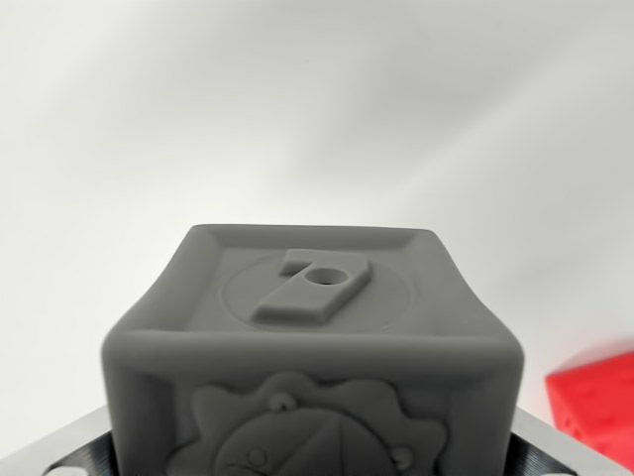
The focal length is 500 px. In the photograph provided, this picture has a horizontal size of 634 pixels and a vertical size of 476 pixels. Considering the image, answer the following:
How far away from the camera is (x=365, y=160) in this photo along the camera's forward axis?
0.252 metres

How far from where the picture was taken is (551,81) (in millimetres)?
239

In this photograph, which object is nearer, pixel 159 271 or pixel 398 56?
pixel 398 56

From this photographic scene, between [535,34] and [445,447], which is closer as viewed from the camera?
[445,447]

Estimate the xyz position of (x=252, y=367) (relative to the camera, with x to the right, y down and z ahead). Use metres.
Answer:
(-0.010, 0.018, 0.070)

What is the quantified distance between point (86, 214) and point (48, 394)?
0.381ft

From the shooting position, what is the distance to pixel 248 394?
2.80 inches

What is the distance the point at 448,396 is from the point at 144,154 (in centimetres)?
22.1

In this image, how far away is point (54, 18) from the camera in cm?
23.4

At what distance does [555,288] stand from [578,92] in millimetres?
101

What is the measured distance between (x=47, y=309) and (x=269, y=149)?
155 millimetres

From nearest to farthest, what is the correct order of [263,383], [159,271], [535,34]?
[263,383] < [535,34] < [159,271]

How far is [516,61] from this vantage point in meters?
0.237

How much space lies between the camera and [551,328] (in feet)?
0.914

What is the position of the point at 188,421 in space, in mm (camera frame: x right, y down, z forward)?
(-20, 26, 73)

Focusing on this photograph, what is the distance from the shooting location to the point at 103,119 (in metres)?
0.248

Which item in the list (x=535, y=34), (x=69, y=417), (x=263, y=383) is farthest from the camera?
(x=69, y=417)

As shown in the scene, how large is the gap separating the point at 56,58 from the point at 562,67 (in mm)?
239

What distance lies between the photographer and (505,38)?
0.234 metres

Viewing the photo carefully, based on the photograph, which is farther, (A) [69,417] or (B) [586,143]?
(A) [69,417]

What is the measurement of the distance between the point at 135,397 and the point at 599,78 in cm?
24.9

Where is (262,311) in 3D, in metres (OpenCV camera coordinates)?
(-0.010, 0.011, 0.079)

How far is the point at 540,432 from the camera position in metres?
0.087
